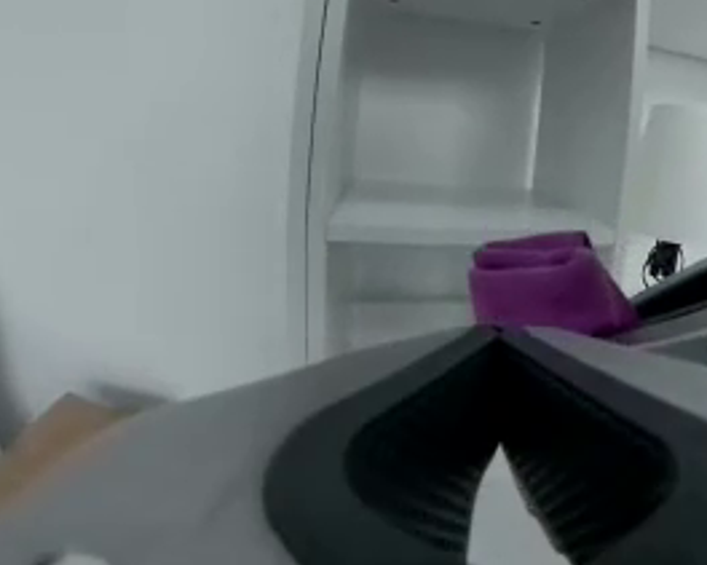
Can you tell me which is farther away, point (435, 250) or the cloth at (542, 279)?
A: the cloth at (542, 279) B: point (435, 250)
B: point (435, 250)
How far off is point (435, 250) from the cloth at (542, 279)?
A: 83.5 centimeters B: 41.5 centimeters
B: 41.5 centimeters
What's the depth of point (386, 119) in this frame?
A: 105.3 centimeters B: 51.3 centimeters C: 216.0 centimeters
B: 51.3 centimeters
